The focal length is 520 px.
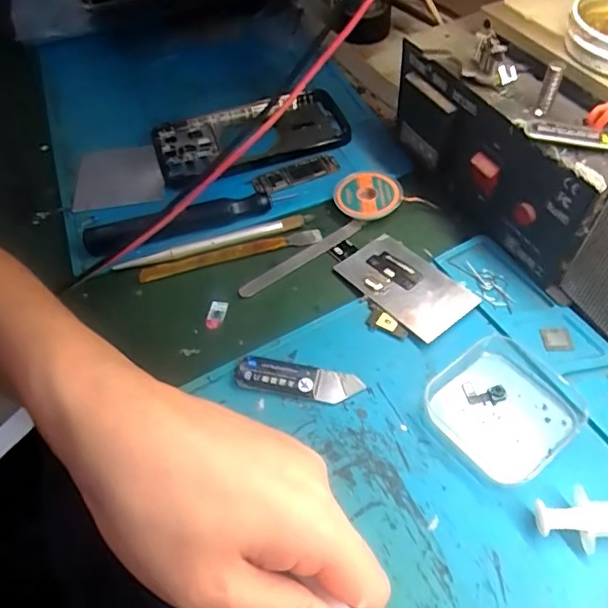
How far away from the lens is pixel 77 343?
21.0 cm

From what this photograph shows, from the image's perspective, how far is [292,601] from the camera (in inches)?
6.93

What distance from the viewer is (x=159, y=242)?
0.35 metres

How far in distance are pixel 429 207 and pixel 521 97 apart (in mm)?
88

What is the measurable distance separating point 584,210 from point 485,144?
0.221 feet

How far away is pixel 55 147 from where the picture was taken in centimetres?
41.9

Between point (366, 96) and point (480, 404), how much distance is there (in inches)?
11.07

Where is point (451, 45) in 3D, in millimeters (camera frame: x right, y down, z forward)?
(89, -156, 314)

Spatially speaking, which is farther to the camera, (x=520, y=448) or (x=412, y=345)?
(x=412, y=345)

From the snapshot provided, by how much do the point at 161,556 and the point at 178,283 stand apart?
0.20 m

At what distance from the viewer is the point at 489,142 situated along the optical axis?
0.941 ft

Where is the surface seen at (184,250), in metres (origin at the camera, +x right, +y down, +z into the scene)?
(-0.079, -0.036, 0.344)

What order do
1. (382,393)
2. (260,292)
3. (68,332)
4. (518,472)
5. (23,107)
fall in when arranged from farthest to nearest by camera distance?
1. (23,107)
2. (260,292)
3. (382,393)
4. (518,472)
5. (68,332)

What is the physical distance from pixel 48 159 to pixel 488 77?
1.114 ft

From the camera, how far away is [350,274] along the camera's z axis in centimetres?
32.2

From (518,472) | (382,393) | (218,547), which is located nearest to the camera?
(218,547)

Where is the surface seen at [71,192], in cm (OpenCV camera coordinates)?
(-17.5, -8.4, 39.2)

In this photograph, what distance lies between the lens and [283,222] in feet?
1.15

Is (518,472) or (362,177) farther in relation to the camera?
(362,177)

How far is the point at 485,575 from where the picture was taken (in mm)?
222

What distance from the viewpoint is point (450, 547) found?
22.9 centimetres

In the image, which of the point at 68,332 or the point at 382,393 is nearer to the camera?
the point at 68,332
